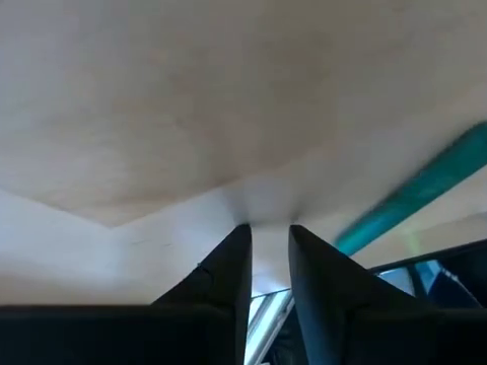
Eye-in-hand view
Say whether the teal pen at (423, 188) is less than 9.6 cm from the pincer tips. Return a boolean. true
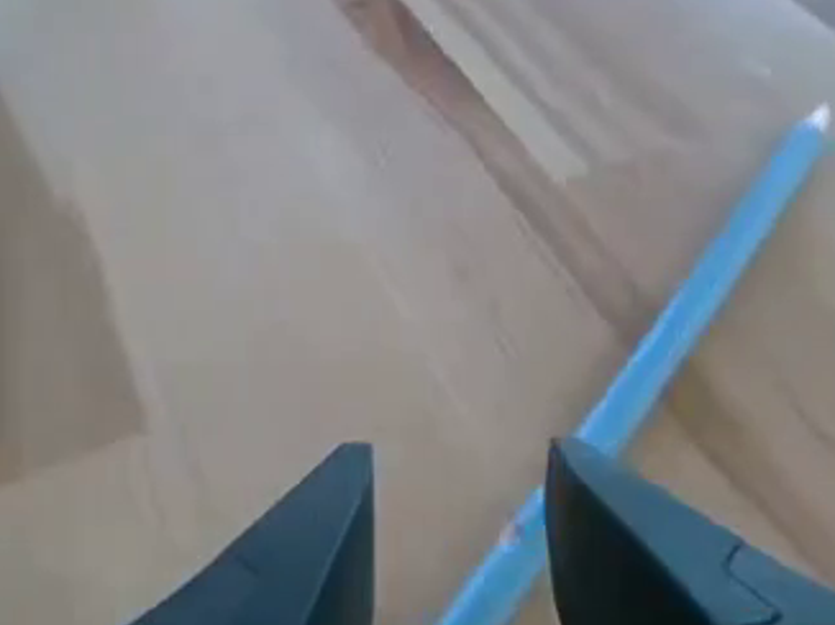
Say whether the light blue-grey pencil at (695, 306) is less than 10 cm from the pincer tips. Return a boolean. true
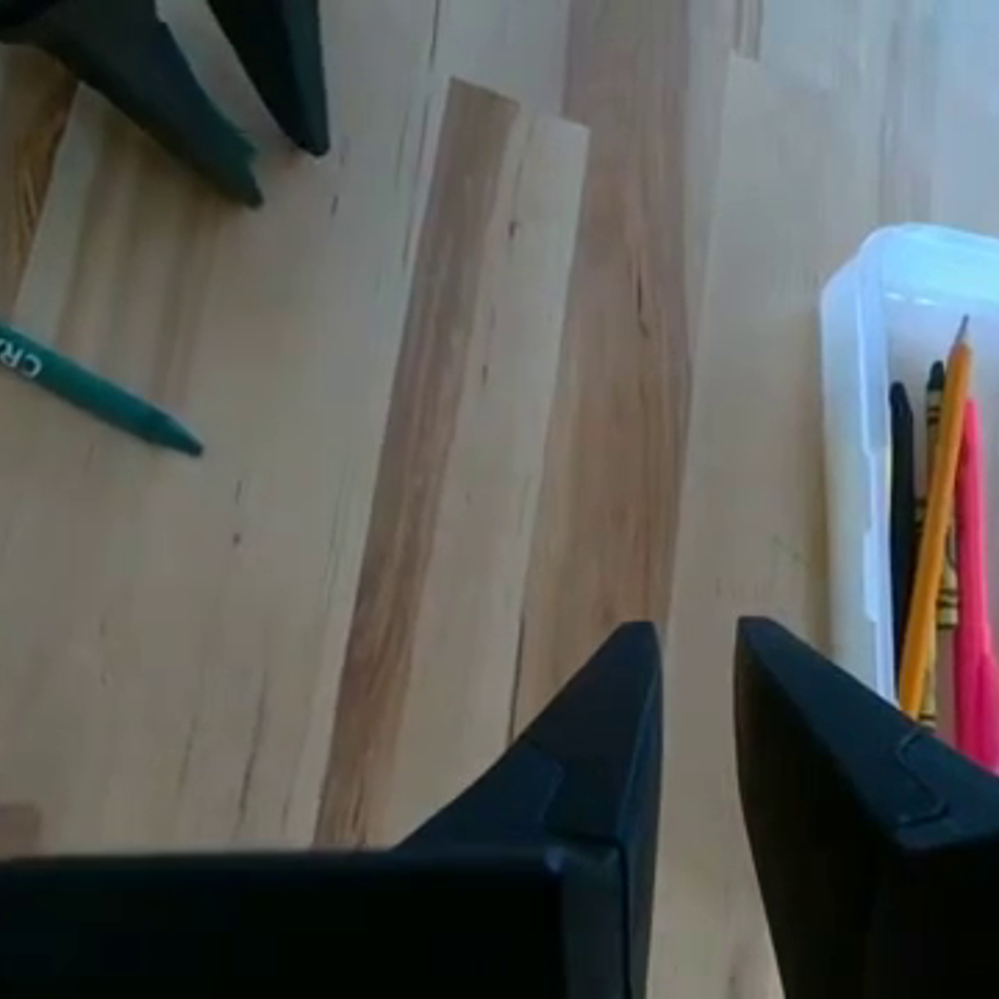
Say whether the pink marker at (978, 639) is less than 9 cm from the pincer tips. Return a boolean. false
